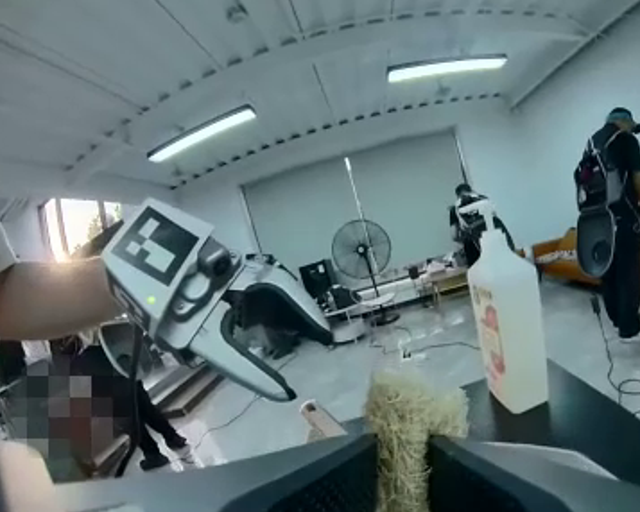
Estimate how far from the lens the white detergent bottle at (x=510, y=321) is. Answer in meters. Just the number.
0.275
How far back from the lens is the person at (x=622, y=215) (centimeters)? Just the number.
97.3
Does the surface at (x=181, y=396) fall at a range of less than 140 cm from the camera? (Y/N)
N
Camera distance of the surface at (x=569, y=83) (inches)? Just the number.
80.9
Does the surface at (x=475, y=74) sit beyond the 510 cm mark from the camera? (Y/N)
N
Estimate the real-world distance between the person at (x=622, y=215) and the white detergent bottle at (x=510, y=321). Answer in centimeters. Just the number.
172.0
